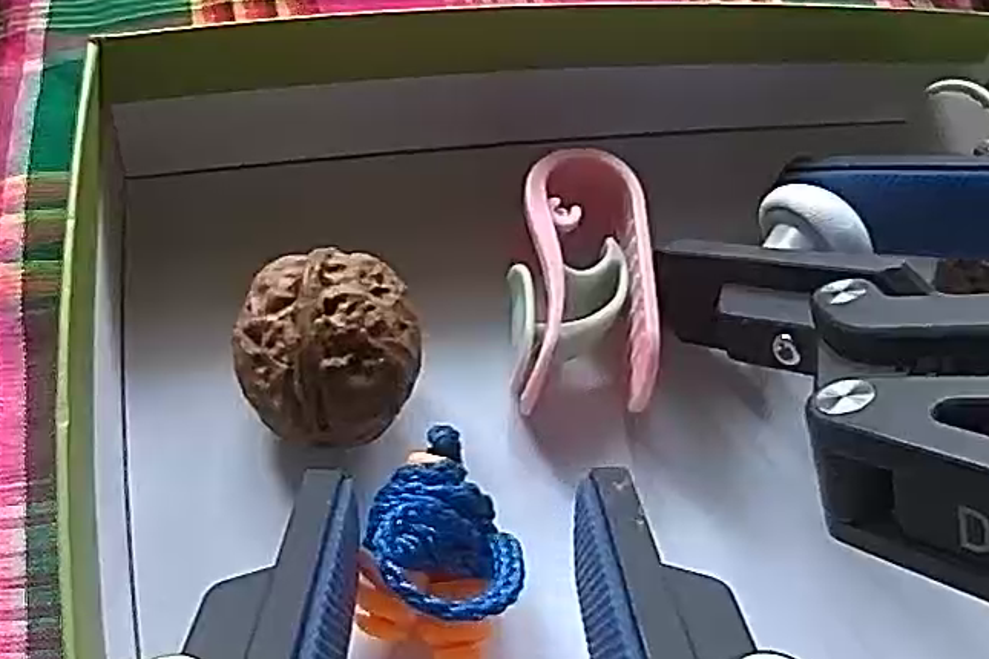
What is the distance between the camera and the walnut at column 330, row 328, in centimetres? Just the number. 13.3
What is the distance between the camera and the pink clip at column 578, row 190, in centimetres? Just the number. 16.6
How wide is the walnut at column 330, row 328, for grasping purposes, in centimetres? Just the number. 2.8
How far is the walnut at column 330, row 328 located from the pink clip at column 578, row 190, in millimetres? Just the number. 56
